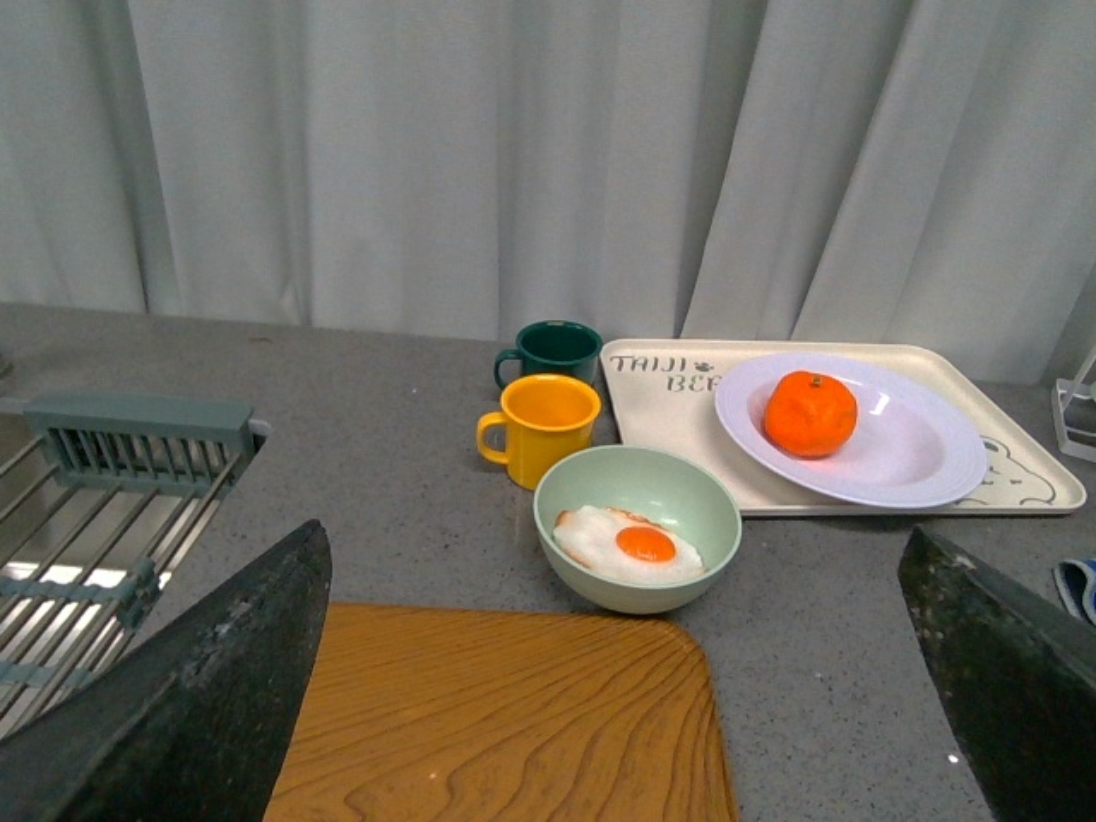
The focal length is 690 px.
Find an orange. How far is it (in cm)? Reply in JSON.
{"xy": [809, 413], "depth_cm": 56.7}
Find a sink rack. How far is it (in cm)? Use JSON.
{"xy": [103, 495], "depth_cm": 61.2}
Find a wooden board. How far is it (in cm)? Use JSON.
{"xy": [495, 720], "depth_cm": 36.8}
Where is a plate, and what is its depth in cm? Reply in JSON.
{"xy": [925, 456], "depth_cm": 60.6}
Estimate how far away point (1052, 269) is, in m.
0.68
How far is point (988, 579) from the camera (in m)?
0.08
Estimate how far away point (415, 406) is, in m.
0.65
